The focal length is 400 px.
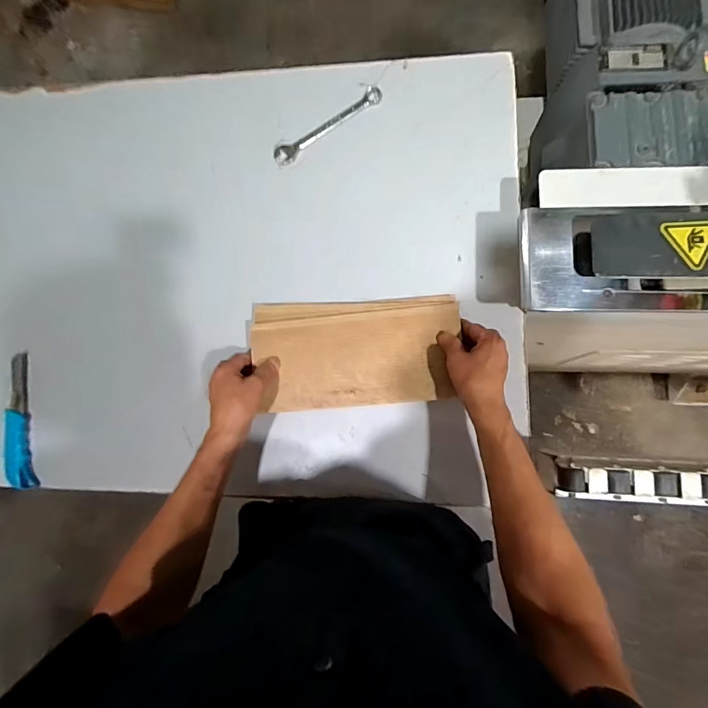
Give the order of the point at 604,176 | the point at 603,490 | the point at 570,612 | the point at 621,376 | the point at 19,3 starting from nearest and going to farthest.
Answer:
the point at 570,612, the point at 603,490, the point at 604,176, the point at 621,376, the point at 19,3

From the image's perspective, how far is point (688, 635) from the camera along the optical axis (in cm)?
127.7

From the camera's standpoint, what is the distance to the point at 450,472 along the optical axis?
0.568 meters

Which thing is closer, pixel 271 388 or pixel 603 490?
pixel 603 490

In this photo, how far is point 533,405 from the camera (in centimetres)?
142.3

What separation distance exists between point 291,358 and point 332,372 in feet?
0.210

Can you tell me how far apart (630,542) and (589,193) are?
1274 mm

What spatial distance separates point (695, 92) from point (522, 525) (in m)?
0.621

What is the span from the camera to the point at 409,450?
1.900 feet

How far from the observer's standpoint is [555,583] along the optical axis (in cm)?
36.7

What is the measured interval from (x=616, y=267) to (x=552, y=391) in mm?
1058

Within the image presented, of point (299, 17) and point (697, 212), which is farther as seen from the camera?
point (299, 17)

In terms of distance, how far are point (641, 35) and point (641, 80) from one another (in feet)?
0.393

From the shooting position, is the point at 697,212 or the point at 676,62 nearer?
the point at 697,212

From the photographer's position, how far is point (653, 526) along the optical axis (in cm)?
131.4

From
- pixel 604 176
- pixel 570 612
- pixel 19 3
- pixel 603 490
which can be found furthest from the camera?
pixel 19 3

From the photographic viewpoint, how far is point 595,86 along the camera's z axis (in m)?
0.563

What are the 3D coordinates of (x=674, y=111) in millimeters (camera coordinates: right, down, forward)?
(433, -328, 545)

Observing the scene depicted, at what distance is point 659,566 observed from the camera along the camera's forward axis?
1295 mm

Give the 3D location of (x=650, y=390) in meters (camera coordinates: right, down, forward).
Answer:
(0.973, 0.120, 1.327)

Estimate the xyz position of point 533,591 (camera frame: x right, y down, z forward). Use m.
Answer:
(0.169, 0.224, 0.380)

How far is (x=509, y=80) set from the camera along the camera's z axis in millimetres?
632

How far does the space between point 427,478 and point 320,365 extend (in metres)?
0.220
